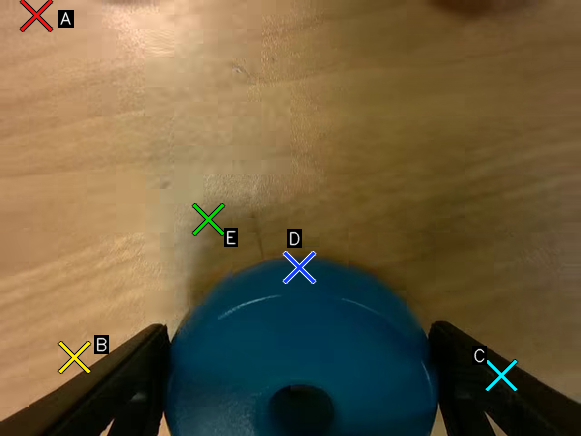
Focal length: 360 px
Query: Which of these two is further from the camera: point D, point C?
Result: point D
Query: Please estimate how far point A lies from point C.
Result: 12.9 centimeters
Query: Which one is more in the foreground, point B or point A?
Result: point A
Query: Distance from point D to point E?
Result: 3.1 centimeters
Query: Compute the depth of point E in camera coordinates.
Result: 9.8 centimeters
